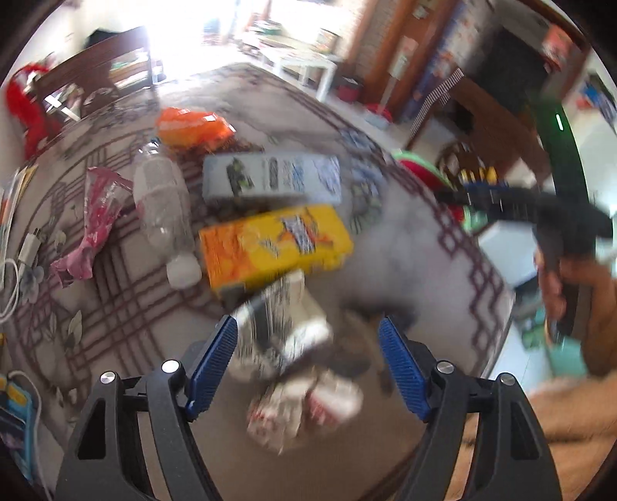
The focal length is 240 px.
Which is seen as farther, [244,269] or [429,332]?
[429,332]

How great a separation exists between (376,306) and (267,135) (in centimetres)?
29.5

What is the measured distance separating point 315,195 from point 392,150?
186.7cm

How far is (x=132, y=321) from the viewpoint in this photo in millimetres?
176

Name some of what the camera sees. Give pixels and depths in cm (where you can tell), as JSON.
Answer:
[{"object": "blue-white carton", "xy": [270, 177], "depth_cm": 23.5}, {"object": "pink wrapper", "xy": [96, 216]}, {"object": "crumpled silvery paper cup", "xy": [282, 328], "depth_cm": 18.6}, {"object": "yellow box", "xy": [274, 243], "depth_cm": 20.4}, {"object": "orange bag", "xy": [193, 127], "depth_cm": 23.7}, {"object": "white cable", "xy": [16, 270]}]

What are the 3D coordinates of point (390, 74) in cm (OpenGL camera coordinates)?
(80.6, 182.8, -171.3)

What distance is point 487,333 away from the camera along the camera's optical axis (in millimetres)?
248

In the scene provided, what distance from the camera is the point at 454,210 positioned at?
1.761 feet

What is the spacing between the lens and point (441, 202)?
0.182 m

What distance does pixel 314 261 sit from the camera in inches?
8.20

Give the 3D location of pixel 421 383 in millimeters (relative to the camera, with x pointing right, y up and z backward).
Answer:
(40, -43, -68)

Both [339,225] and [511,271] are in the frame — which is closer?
[339,225]

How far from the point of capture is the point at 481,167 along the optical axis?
50.2 cm

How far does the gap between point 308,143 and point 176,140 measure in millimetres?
199

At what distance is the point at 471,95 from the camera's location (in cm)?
42.0

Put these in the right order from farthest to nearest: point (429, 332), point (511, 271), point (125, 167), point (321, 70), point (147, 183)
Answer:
1. point (321, 70)
2. point (511, 271)
3. point (125, 167)
4. point (429, 332)
5. point (147, 183)

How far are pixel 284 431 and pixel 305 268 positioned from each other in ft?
0.450

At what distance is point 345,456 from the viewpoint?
16.0 cm
